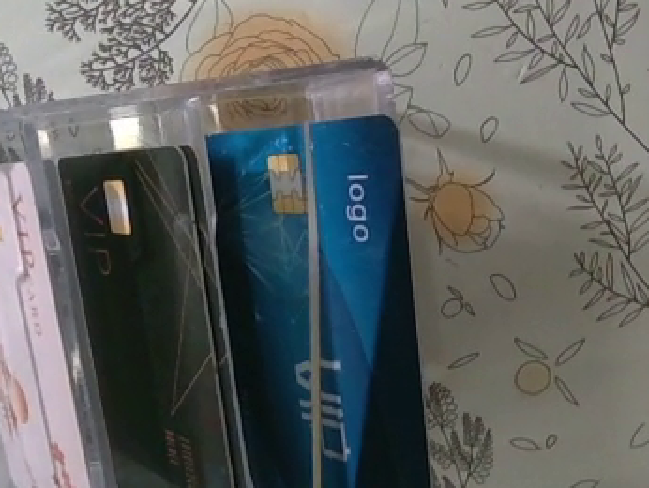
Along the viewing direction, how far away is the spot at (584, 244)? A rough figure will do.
18 centimetres
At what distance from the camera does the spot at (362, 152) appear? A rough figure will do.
12 centimetres
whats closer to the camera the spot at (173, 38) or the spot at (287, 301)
the spot at (287, 301)
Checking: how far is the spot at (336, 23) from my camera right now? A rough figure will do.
18 centimetres
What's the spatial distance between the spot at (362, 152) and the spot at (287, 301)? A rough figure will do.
3 centimetres
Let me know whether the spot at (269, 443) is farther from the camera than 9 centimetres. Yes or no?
yes
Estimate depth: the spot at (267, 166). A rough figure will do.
14 centimetres
